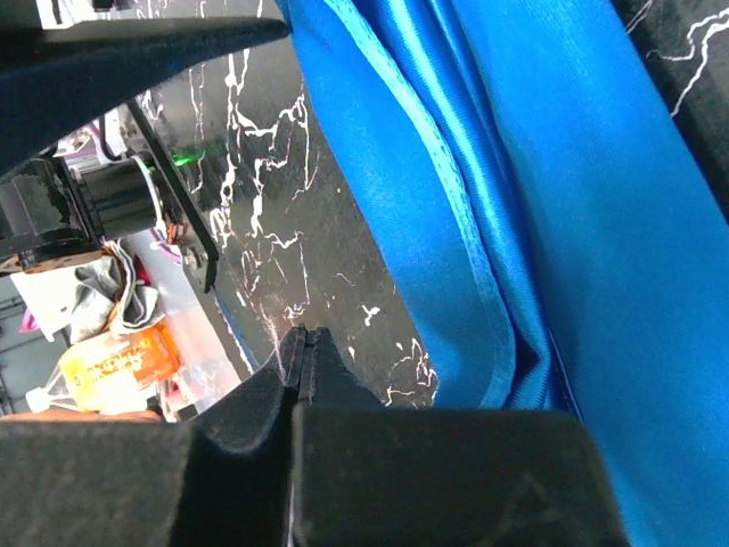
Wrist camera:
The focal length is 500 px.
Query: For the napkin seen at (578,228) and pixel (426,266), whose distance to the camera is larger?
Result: pixel (426,266)
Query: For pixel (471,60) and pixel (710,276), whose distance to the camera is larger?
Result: pixel (471,60)
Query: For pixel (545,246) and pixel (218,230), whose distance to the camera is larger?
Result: pixel (218,230)
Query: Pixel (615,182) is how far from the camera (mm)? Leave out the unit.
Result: 101
